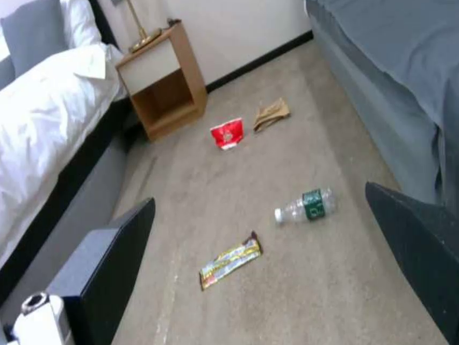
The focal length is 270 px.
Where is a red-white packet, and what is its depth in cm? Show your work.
Pixel: (227, 132)
Endpoints: (214, 140), (243, 129)
Size in the image = √((243 - 214)² + (140 - 129)²) = 31 px
True size ≈ 15.2 cm
Depth = focal length × true size / size in the image = 270 × 15.2 / 31 = 132.4 cm
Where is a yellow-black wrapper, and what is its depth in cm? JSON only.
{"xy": [231, 259], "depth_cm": 82.2}
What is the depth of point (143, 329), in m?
0.788
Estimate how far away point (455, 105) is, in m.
0.402
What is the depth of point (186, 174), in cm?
131.1
